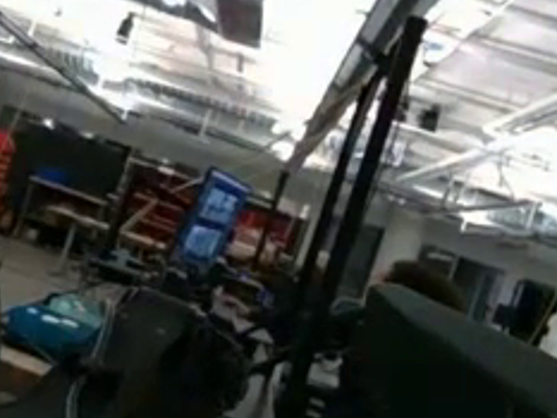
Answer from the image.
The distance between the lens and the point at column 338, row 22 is 5.4 meters.
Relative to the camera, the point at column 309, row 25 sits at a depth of 5.5 meters.
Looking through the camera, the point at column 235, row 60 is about 5.6 meters away.
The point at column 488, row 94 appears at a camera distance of 5.6 meters.
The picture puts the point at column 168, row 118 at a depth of 5.6 meters.
